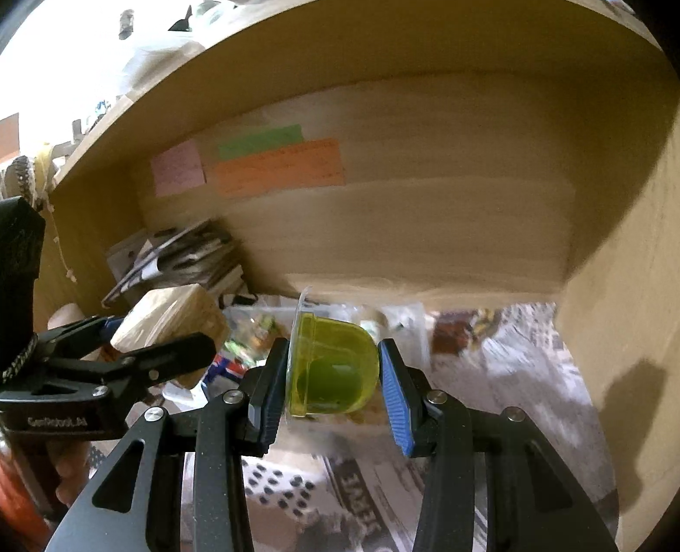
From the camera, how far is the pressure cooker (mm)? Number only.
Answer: no pressure cooker in this image
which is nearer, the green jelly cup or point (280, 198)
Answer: green jelly cup
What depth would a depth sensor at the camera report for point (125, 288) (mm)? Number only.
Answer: 320
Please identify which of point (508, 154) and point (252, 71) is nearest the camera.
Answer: point (252, 71)
